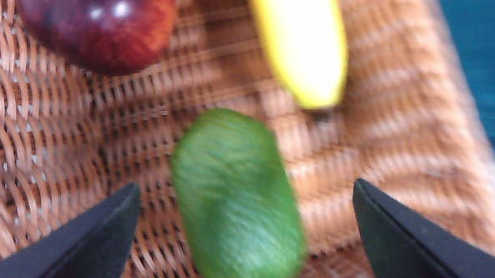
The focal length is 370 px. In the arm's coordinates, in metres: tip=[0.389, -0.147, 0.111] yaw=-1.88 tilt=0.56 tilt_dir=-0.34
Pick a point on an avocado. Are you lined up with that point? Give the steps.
Avocado: at (237, 207)
Where the gripper would land: (249, 189)
Error right in the picture ≈ -0.004 m
Error up in the picture ≈ -0.007 m
Picture right, in the arm's axes = (cos(yaw), sin(yaw)) = (cos(-1.88), sin(-1.88)) = (-0.304, -0.953)
Picture up, in the arm's axes = (-sin(yaw), cos(yaw)) = (0.953, -0.304)
Move = error right × picture right + error up × picture up = -0.004 × (-0.304, -0.953) + (-0.007) × (0.953, -0.304) = (-0.005, 0.006) m
New position = tip + move = (0.389, -0.147) + (-0.005, 0.006) = (0.384, -0.141) m
Distance to move = √((-0.005)² + 0.006²) = 0.008 m
Lined up (within 0.02 m)? 0.008 < 0.02, so yes
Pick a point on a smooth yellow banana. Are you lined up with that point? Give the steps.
Smooth yellow banana: at (292, 1)
Where the gripper would land: (249, 189)
Error right in the picture ≈ 0.020 m
Error up in the picture ≈ 0.085 m
Picture right, in the arm's axes = (cos(yaw), sin(yaw)) = (cos(-1.88), sin(-1.88)) = (-0.304, -0.953)
Picture up, in the arm's axes = (-sin(yaw), cos(yaw)) = (0.953, -0.304)
Move = error right × picture right + error up × picture up = 0.020 × (-0.304, -0.953) + 0.085 × (0.953, -0.304) = (0.075, -0.045) m
New position = tip + move = (0.389, -0.147) + (0.075, -0.045) = (0.464, -0.192) m
Distance to move = √(0.075² + (-0.045)²) = 0.087 m
Lined up (within 0.02 m)? 0.087 ≥ 0.02, so no
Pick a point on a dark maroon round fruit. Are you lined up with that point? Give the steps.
Dark maroon round fruit: at (96, 1)
Where the gripper would land: (249, 189)
Error right in the picture ≈ -0.062 m
Error up in the picture ≈ 0.075 m
Picture right, in the arm's axes = (cos(yaw), sin(yaw)) = (cos(-1.88), sin(-1.88)) = (-0.304, -0.953)
Picture up, in the arm's axes = (-sin(yaw), cos(yaw)) = (0.953, -0.304)
Move = error right × picture right + error up × picture up = -0.062 × (-0.304, -0.953) + 0.075 × (0.953, -0.304) = (0.090, 0.036) m
New position = tip + move = (0.389, -0.147) + (0.090, 0.036) = (0.479, -0.111) m
Distance to move = √(0.090² + 0.036²) = 0.097 m
Lined up (within 0.02 m)? 0.097 ≥ 0.02, so no
